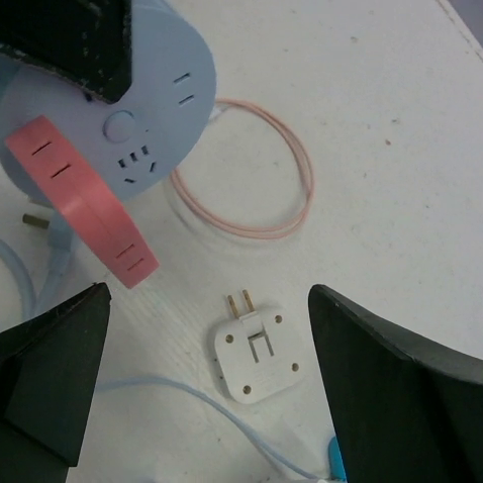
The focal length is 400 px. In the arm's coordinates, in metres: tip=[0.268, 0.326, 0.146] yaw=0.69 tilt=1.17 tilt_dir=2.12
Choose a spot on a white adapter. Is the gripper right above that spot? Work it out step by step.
White adapter: pixel (257, 346)
Where the gripper would land: (149, 322)
Gap right in the picture: about 0.073 m
Gap up in the picture: about -0.016 m
Picture right, in the arm's axes = (cos(yaw), sin(yaw)) = (cos(0.69), sin(0.69)) = (0.771, 0.637)
Picture up, in the arm's axes = (-sin(yaw), cos(yaw)) = (-0.637, 0.771)
Move = gap right * picture right + gap up * picture up = 0.073 * (0.771, 0.637) + (-0.016) * (-0.637, 0.771) = (0.066, 0.034) m
Target = tip + move = (0.268, 0.326) + (0.066, 0.034) = (0.334, 0.360) m
Distance to move = sqrt(0.066^2 + 0.034^2) = 0.074 m
Lined up (within 0.02 m)? 0.074 >= 0.02, so no
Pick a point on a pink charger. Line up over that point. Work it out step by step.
Pink charger: pixel (75, 189)
Where the gripper would land: (149, 322)
Gap right in the picture: about -0.050 m
Gap up in the picture: about 0.029 m
Picture right, in the arm's axes = (cos(yaw), sin(yaw)) = (cos(0.69), sin(0.69)) = (0.771, 0.637)
Picture up, in the arm's axes = (-sin(yaw), cos(yaw)) = (-0.637, 0.771)
Move = gap right * picture right + gap up * picture up = -0.050 * (0.771, 0.637) + 0.029 * (-0.637, 0.771) = (-0.057, -0.009) m
Target = tip + move = (0.268, 0.326) + (-0.057, -0.009) = (0.211, 0.317) m
Distance to move = sqrt((-0.057)^2 + (-0.009)^2) = 0.058 m
Lined up already (within 0.02 m)? 0.058 >= 0.02, so no
